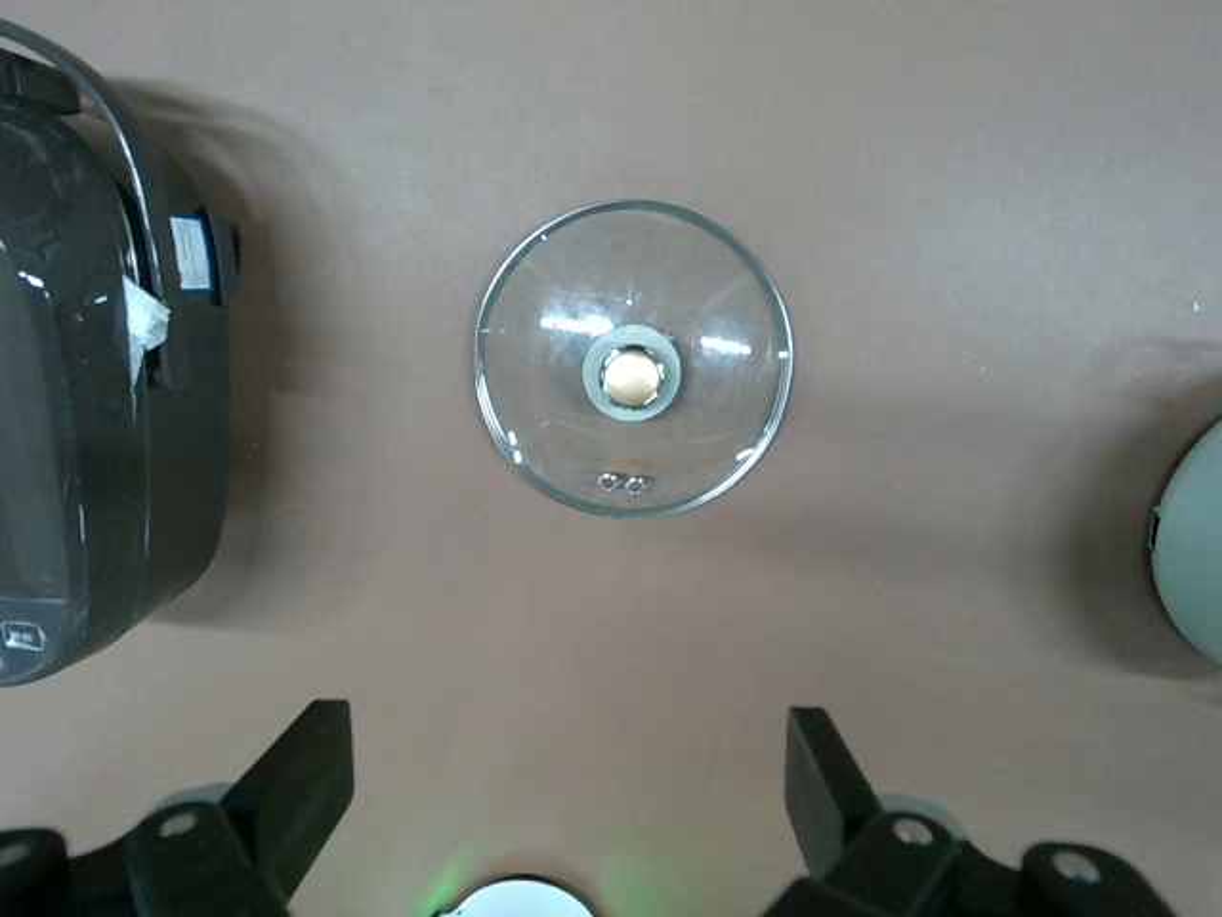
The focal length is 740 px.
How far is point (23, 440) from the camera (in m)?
0.398
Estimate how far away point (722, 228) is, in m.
0.539
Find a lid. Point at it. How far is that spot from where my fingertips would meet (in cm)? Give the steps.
Where the fingertips would meet: pixel (570, 746), depth: about 16.4 cm
Lid: pixel (634, 342), depth: about 52.2 cm
Forward = object depth - fingertip depth = 52.2 - 16.4 = 35.8 cm
Right of the fingertips: about 2.3 cm
Down from the fingertips: about -14.9 cm
Distance = sqrt(forward^2 + right^2 + down^2) = sqrt(35.8^2 + 2.3^2 + (-14.9)^2) = 38.8 cm
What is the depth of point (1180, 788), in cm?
64.3
